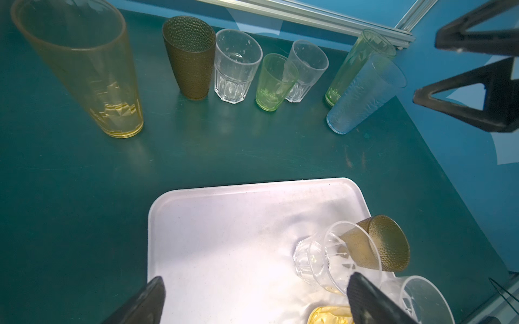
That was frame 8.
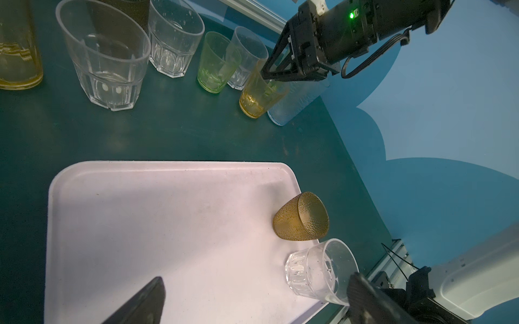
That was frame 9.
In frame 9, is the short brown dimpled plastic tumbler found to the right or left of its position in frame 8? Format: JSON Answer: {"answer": "right"}
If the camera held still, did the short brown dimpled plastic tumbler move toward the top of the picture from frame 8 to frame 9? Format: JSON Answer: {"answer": "no"}
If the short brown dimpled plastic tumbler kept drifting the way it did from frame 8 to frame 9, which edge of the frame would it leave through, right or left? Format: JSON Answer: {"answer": "right"}
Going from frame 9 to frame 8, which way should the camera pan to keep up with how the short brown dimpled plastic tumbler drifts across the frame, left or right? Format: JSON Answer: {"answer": "left"}
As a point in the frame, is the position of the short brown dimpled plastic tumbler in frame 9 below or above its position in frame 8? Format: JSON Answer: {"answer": "below"}
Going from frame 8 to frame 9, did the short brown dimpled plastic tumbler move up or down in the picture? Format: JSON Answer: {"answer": "down"}
